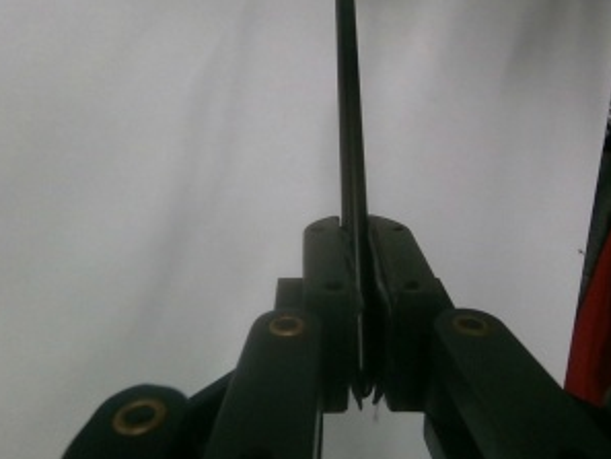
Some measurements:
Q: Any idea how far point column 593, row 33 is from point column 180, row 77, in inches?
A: 9.3in
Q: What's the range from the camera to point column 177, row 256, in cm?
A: 15.9cm
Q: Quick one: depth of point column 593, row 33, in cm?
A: 25.4cm
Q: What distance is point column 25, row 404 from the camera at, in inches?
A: 5.2in
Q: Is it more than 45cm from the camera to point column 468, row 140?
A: no
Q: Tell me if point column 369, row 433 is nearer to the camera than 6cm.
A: no
